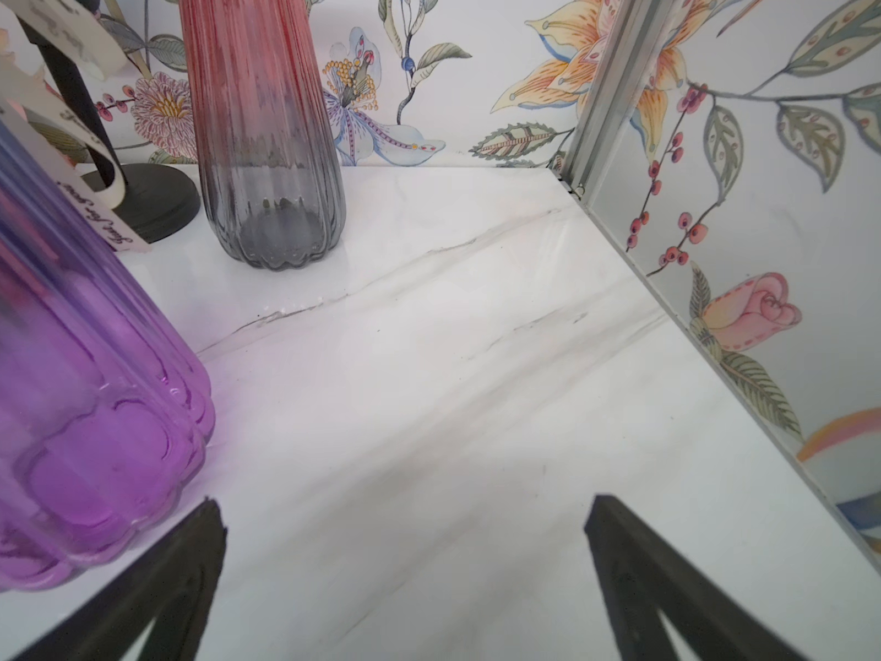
**Question:** how to center the jaws on the vase seen at column 271, row 184? left or right, up or down, how much
Report lengths in cm.
**Answer:** left 8.9 cm and up 5.2 cm

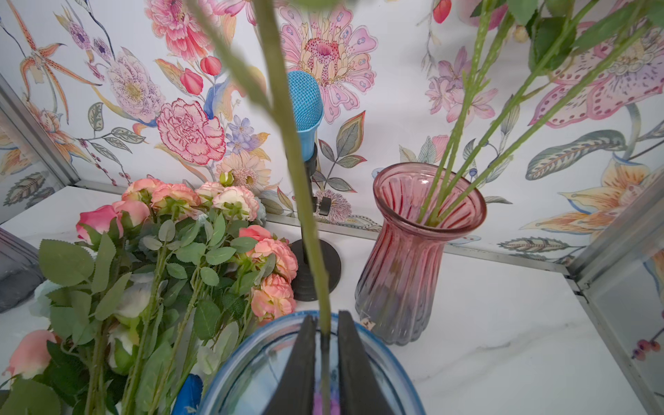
**Question:** how to center the jaws on the stem seen at column 471, row 187? left or right, up or down, how much
Report lengths in cm.
**Answer:** right 13.5 cm and up 0.0 cm

